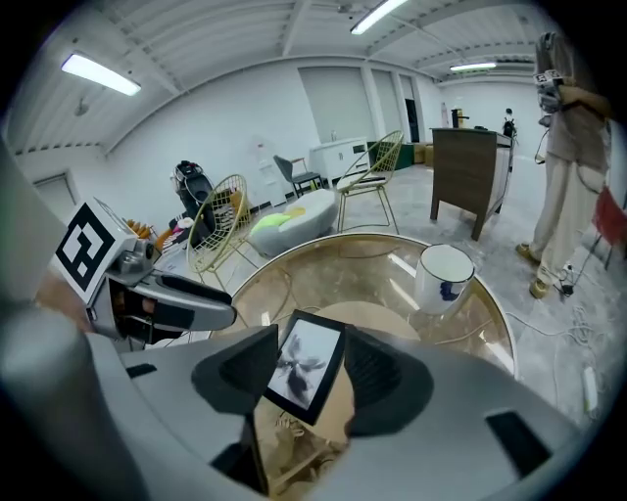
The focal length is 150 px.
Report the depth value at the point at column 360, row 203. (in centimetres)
Along the camera's viewing axis, the point at column 360, row 203 is 166 cm out.
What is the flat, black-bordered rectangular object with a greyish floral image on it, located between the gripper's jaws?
A framed picture.
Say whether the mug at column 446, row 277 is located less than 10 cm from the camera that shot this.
No.
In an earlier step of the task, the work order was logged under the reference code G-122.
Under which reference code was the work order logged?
G-122.
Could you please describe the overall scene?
The photo shows a bright room with white walls and ceiling lights, viewed through a wide-angle lens from a gripper. In the foreground, the gripper is at a round, transparent table bearing a white cup, with a dark-framed picture between its jaws. Beyond it are gold wire chairs, a pale rounded seat, a dark wooden cabinet and a person standing on the right.
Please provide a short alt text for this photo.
A robotic gripper holds a small black-framed picture over a round glass table in a bright white room.
